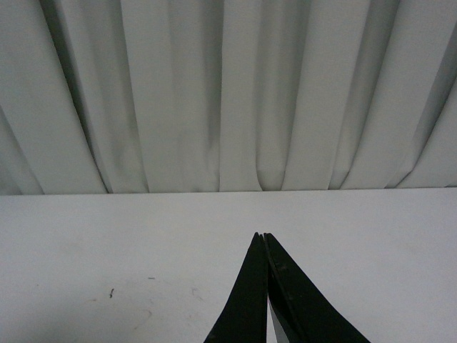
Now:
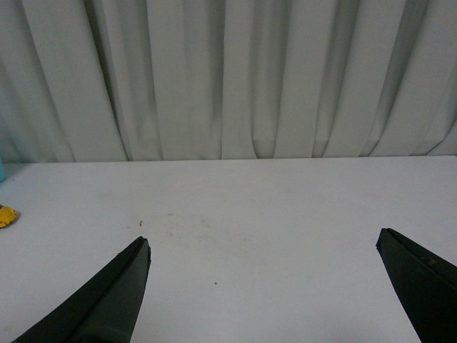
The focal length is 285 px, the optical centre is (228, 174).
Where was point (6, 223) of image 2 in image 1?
out of view
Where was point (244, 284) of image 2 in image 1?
hidden
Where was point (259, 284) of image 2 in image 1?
hidden
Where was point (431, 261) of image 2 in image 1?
on the gripper
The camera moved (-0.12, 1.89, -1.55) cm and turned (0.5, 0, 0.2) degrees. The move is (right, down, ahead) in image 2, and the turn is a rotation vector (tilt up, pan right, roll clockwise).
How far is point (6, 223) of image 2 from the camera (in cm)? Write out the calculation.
Match in image 1: out of view, so can't triangulate
Depth by eye ≈ 48.3 cm
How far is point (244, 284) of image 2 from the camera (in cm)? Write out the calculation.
Match in image 1: hidden, so can't triangulate
Depth by eye ≈ 37.8 cm
